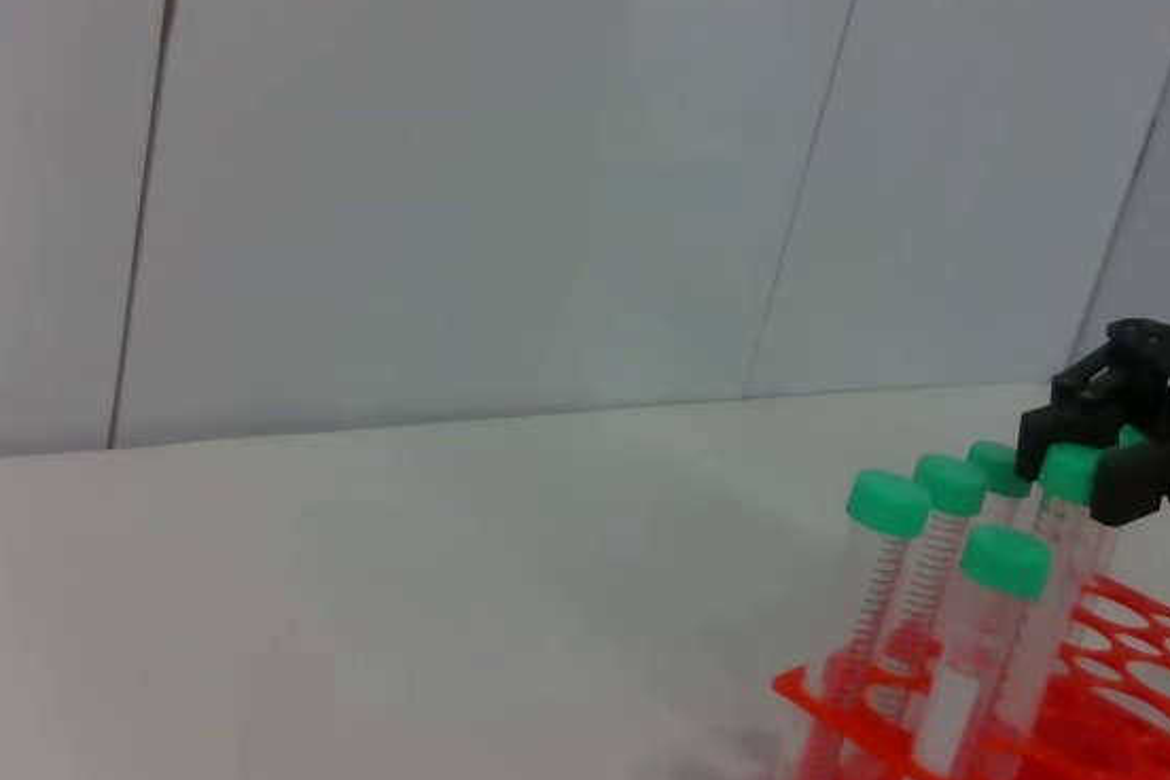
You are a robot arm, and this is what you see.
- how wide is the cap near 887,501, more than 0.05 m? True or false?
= false
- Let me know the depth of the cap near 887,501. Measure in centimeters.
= 34.6
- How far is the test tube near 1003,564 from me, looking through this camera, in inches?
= 12.4
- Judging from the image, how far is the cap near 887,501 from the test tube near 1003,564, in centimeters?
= 4.0
